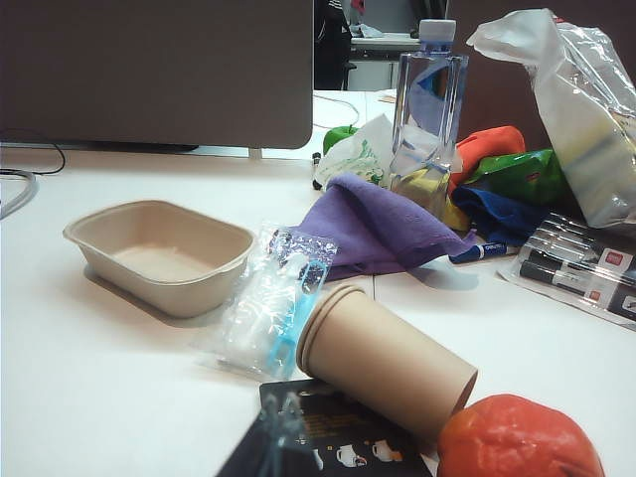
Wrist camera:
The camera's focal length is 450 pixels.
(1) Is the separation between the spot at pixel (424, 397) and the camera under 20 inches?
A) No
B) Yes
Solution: B)
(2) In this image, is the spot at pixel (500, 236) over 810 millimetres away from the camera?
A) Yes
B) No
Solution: B)
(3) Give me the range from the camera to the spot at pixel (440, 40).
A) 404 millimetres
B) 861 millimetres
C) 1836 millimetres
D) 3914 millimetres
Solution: A)
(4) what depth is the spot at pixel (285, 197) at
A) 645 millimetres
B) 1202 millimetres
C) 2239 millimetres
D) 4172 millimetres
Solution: A)
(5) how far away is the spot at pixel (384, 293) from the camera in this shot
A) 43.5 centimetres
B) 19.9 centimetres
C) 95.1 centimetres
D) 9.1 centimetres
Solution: A)
